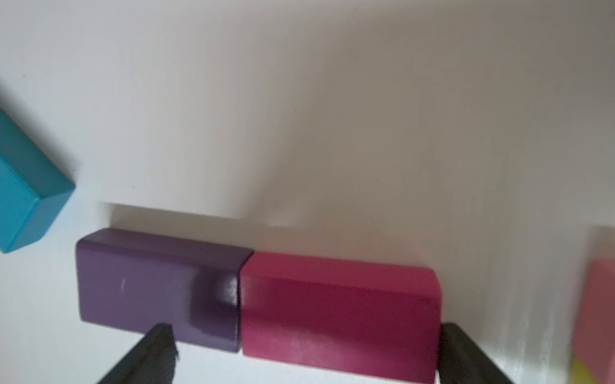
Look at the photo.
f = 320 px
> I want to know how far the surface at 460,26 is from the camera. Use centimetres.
About 8.9 centimetres from the camera.
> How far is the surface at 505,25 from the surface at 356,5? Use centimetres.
They're about 4.2 centimetres apart.
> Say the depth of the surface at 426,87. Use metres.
I'd say 0.094 metres.
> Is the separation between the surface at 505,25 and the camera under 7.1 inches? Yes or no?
Yes
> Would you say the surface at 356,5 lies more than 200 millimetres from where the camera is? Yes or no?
No
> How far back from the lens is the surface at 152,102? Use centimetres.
10.6 centimetres from the camera.
